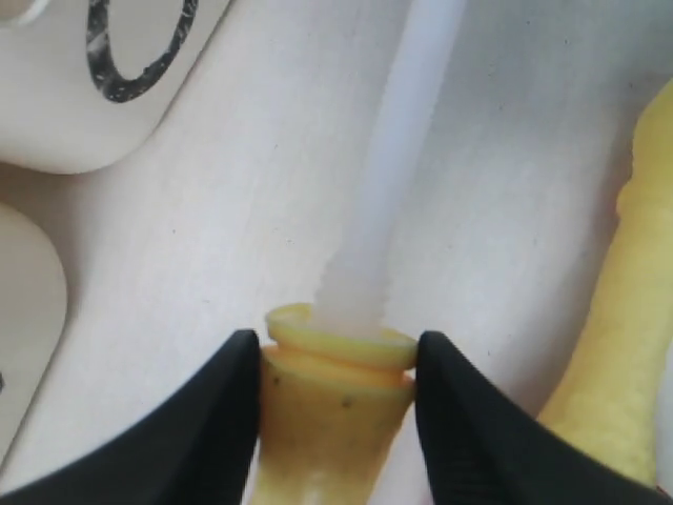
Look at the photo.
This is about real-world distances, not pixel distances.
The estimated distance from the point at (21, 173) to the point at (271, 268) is 0.12 m.
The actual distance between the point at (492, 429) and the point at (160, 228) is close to 0.18 m.
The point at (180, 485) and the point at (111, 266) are 0.18 m apart.
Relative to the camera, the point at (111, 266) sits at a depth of 0.22 m.
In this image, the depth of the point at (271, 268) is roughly 0.22 m.
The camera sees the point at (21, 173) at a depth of 0.24 m.
